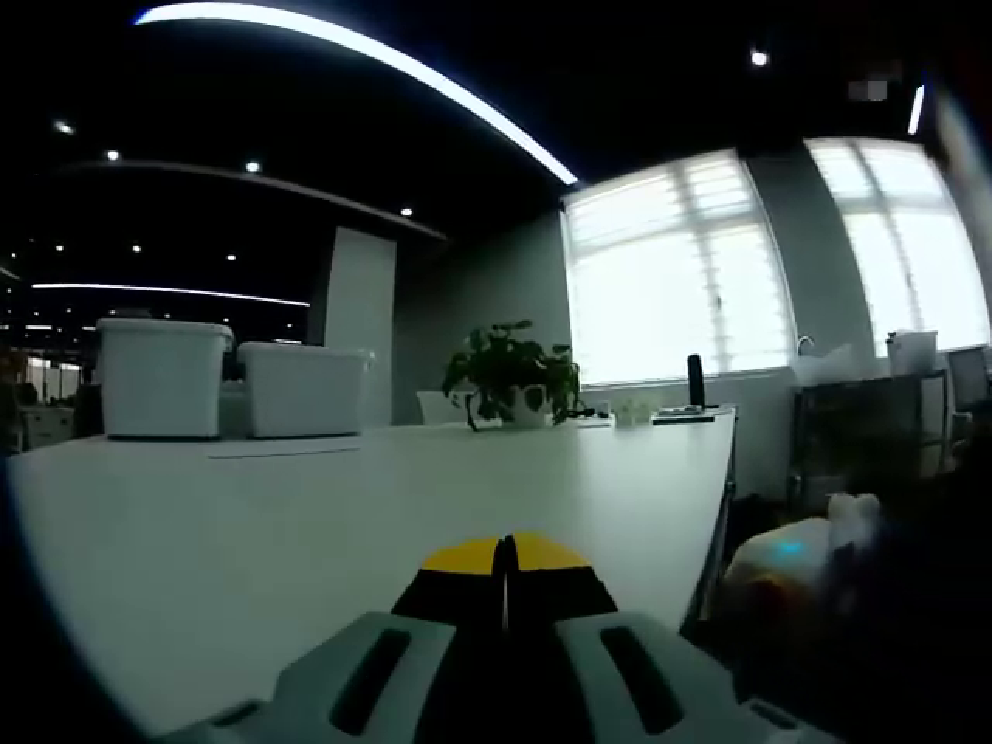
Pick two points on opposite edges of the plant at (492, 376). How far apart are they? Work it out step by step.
Actual size ≈ 40.6 cm
Opposite edges: (443, 380), (579, 369)
Size in pixels = sqrt((579 - 443)^2 + (380 - 369)^2) = 136 px
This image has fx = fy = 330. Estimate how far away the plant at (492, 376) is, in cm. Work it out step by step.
Depth = focal length * actual size / size in pixels = 330 * 40.6 / 136 = 98.5 cm
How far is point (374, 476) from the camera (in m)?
0.348
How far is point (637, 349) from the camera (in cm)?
229.5
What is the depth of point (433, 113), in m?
2.035
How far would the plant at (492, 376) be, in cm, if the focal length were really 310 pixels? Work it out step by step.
Depth = focal length * actual size / size in pixels = 310 * 40.6 / 136 = 92.5 cm
